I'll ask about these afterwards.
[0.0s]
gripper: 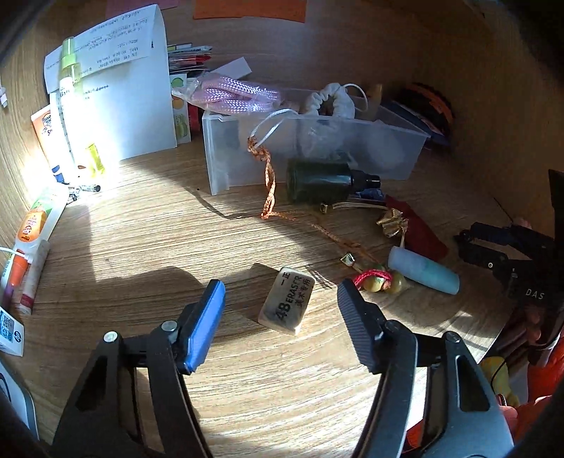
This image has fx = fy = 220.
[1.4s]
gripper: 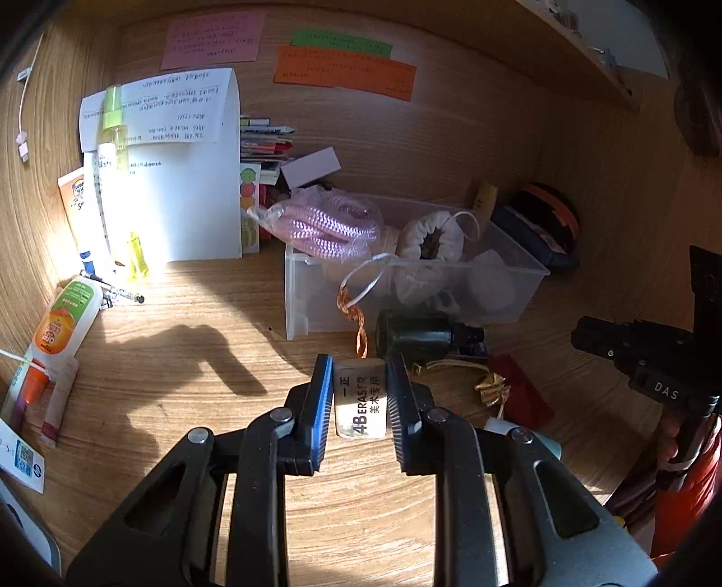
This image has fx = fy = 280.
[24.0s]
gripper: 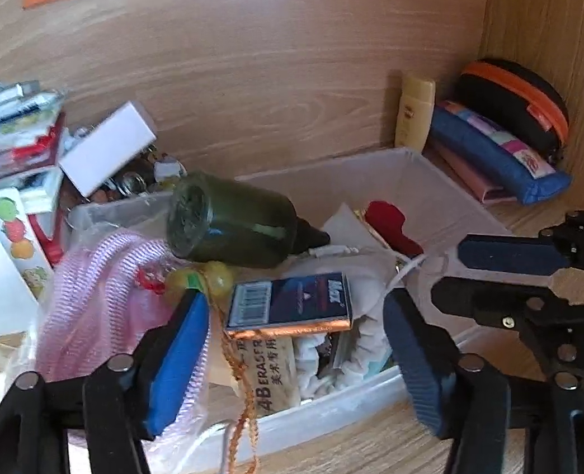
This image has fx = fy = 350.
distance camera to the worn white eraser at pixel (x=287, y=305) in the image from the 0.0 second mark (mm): 115
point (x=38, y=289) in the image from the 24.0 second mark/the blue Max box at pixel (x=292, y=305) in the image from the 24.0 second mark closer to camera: blue Max box at pixel (x=292, y=305) in the image from the 24.0 second mark
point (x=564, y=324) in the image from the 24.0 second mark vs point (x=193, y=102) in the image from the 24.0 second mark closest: point (x=564, y=324) in the image from the 24.0 second mark
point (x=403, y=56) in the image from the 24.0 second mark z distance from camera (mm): 341
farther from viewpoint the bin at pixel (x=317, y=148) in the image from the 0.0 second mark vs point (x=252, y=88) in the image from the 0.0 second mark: bin at pixel (x=317, y=148) in the image from the 0.0 second mark
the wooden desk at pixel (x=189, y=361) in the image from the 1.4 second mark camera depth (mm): 178
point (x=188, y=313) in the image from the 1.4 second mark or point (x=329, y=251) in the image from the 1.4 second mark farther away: point (x=188, y=313) in the image from the 1.4 second mark
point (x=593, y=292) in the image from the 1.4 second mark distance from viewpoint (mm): 364
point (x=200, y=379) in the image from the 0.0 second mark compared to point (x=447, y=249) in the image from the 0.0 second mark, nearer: point (x=200, y=379) in the image from the 0.0 second mark
